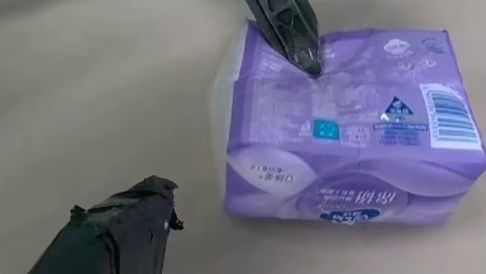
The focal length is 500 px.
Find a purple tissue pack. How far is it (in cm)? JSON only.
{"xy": [375, 140], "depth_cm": 20.5}
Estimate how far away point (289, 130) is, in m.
0.206
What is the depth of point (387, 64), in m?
0.230
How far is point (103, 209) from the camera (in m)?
0.084
